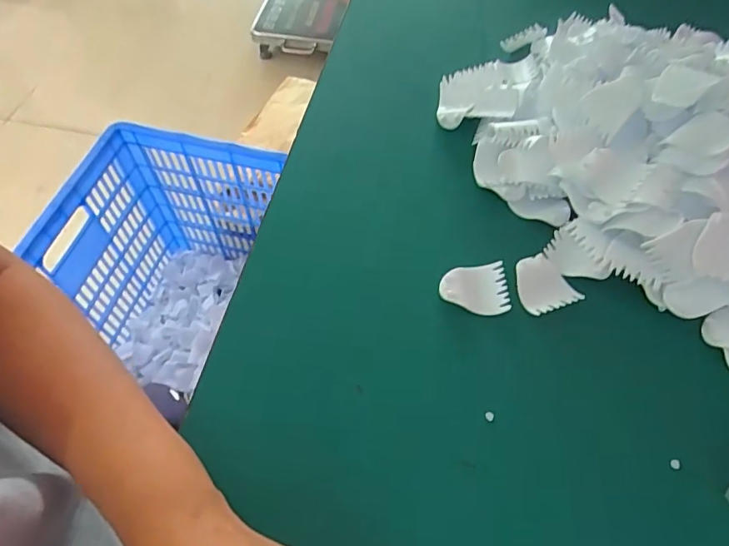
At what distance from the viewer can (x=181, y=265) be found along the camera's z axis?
1.163 m

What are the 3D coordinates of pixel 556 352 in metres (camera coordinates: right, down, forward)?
(0.147, 0.061, 0.382)

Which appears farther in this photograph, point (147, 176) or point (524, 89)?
point (147, 176)

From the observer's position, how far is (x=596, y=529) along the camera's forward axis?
37.7cm

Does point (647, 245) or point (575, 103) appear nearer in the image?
point (647, 245)

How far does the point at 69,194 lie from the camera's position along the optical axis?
0.824 m

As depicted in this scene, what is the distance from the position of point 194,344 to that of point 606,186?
86.8 cm

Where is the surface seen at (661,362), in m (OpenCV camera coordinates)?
(0.208, 0.063, 0.349)

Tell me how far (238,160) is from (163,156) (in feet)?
0.502

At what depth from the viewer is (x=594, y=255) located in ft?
1.199

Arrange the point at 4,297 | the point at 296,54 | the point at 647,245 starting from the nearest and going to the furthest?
the point at 4,297, the point at 647,245, the point at 296,54

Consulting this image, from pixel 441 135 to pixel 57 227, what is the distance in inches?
26.36

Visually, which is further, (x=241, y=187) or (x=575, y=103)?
(x=241, y=187)

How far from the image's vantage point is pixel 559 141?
1.292ft

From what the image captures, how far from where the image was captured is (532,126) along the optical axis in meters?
0.422

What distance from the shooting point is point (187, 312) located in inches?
42.95

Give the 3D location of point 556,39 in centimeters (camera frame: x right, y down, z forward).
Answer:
(19.7, -23.9, 51.1)

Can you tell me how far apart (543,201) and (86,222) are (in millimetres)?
812

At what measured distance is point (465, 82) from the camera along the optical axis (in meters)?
0.472

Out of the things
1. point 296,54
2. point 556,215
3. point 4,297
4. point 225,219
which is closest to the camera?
point 4,297

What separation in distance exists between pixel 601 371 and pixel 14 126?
5.219 feet

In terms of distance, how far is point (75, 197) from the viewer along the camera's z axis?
33.14 inches

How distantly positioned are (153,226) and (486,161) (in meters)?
0.881
